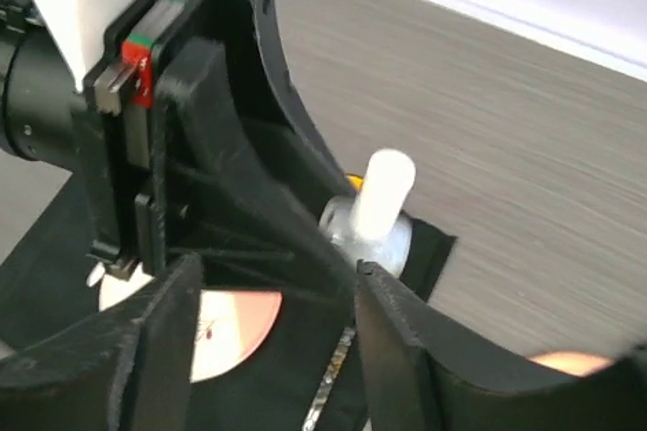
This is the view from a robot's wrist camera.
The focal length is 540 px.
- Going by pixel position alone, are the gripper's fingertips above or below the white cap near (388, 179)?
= below
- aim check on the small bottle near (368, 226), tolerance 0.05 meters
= yes
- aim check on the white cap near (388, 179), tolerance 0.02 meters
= no
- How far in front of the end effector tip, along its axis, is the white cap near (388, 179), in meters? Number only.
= 0.035
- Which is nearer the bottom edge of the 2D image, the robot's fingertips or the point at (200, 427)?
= the point at (200, 427)
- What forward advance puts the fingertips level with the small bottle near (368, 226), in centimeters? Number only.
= 3.1
